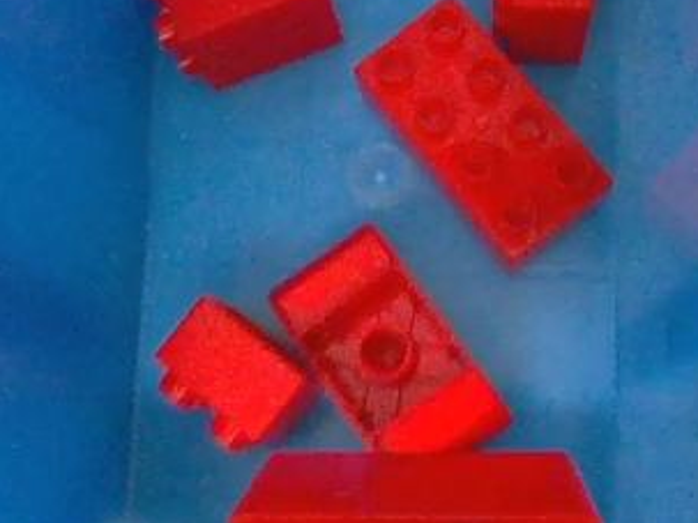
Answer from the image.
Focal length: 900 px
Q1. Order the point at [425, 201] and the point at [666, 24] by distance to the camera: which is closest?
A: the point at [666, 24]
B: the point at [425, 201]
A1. A: the point at [666, 24]

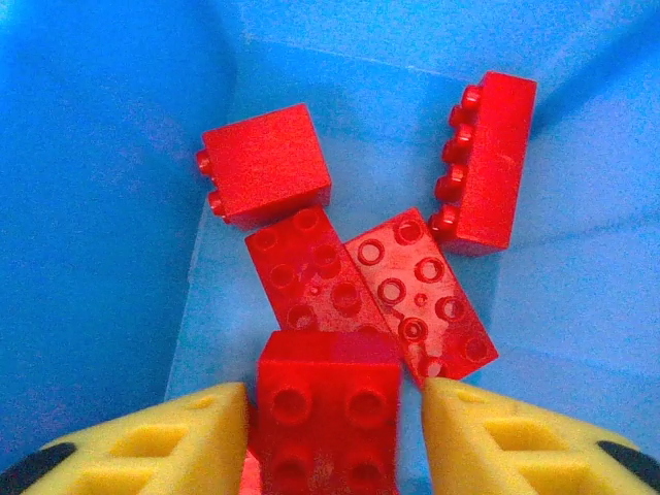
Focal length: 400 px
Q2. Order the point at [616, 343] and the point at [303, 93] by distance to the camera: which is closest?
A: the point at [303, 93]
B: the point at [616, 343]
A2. B: the point at [616, 343]

